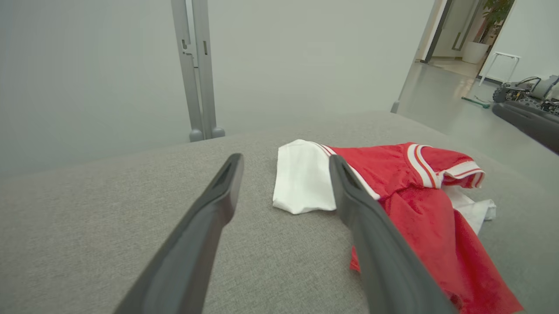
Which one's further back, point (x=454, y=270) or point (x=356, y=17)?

point (x=356, y=17)

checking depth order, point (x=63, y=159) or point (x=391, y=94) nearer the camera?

point (x=63, y=159)

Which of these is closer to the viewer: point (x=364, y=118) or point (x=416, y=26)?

point (x=364, y=118)

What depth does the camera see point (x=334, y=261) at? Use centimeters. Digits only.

22

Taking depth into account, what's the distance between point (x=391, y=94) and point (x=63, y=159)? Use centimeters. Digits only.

127

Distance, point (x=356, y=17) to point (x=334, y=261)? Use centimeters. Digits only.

80

